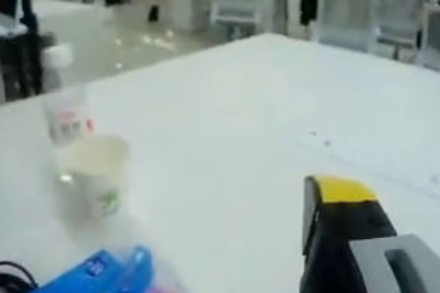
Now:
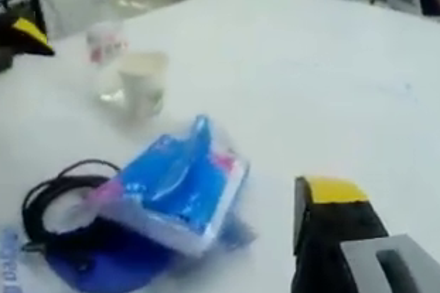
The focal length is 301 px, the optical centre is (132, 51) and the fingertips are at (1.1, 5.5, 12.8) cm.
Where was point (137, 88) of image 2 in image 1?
[87, 187]
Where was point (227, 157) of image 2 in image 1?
out of view
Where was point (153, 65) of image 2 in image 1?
[109, 159]
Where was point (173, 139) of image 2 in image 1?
[111, 259]
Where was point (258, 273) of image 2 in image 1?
out of view
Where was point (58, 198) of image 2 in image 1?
out of view
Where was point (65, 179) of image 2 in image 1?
out of view
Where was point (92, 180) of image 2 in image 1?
[14, 286]
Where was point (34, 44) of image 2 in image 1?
out of view
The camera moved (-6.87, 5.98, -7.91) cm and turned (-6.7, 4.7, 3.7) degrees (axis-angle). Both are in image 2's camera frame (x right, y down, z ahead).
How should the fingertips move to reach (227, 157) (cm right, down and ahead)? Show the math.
Match in image 1: out of view, so can't triangulate
Depth by eye ≈ 26.2 cm
Right of the camera ≈ 9.0 cm
Down from the camera ≈ 10.1 cm
From the fingertips = (right, down, depth) - fingertips = (9.0, 10.1, 26.2) - (1.1, 5.5, 12.8) = (7.9, 4.6, 13.4) cm
Would the fingertips close on that exact spot? no
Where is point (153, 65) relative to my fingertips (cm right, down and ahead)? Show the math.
Match in image 1: (109, 159)
Lens distortion: small
Without the rotation = (109, 159) rotated by (6.7, -4.7, -3.7) degrees = (91, 123)
Parallax in x = 91 - 153 = -62 px
Pixels from centre = 91 - 132 = -41 px
Depth = (focal length · move right - pixels from centre · move ahead) / parallax = (301 · (-6.87) - (-41) · (-7.91)) / (-62) = (-2067.87 - 324.31) / (-62) = -2392.18 / (-62) = 38.6 cm
Right of the camera = (x - centre x) · depth / focal length = (153 - 132) · 38.6 / 301 = 2.7 cm
Down from the camera = (y - centre y) · depth / focal length = (65 - 51) · 38.6 / 301 = 1.8 cm
From the fingertips = (right, down, depth) - fingertips = (2.7, 1.8, 38.6) - (1.1, 5.5, 12.8) = (1.6, -3.7, 25.8) cm
Would the fingertips close on that exact spot? no
